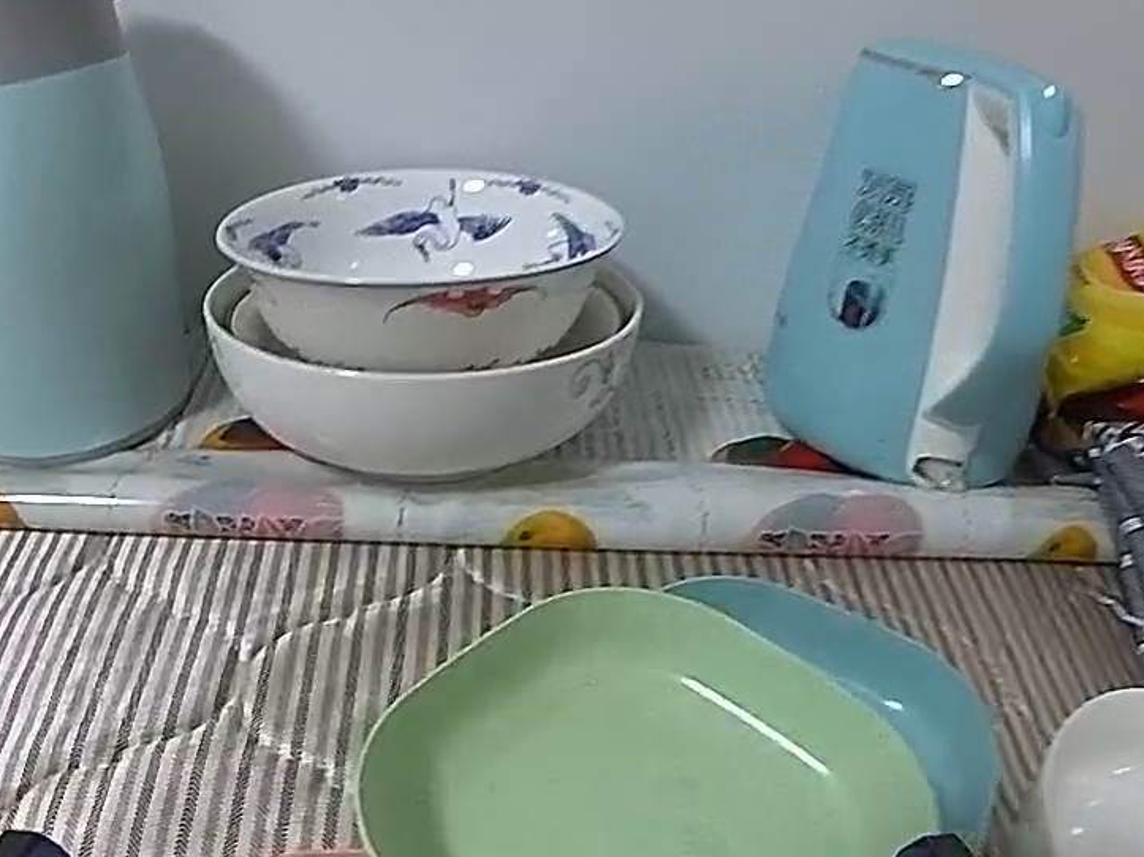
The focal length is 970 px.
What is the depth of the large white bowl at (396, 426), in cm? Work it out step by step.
Physical size ≈ 16.1 cm
Edge pixels: (223, 375), (622, 376)
Size in the image = √((622 − 223)² + (376 − 375)²) = 399 px
Distance from the camera = focal length × physical size ÷ size in the image = 970 × 16.1 ÷ 399 = 39.1 cm
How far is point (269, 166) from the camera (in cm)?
48.3
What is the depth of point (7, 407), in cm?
41.2
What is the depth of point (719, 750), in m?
0.281
